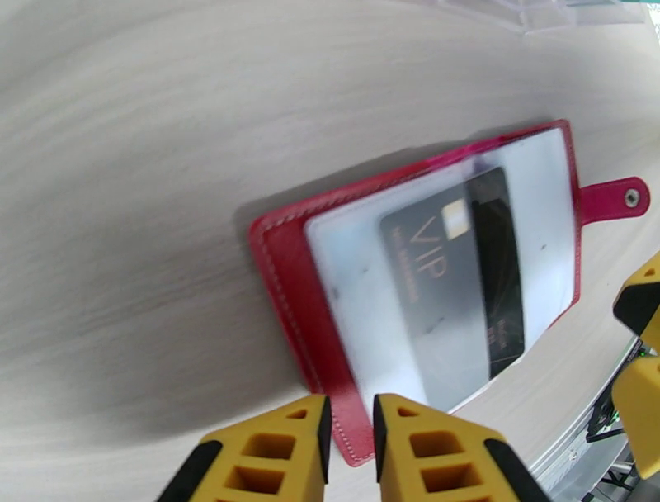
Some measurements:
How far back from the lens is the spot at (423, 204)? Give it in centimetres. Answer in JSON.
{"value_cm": 10.3}
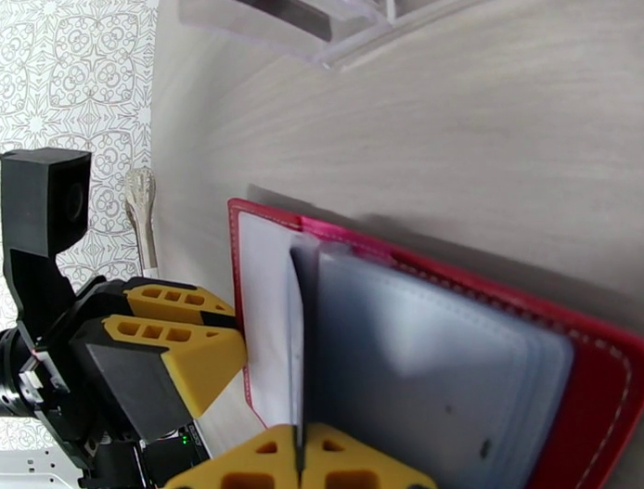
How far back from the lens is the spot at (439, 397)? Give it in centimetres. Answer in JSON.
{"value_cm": 6.6}
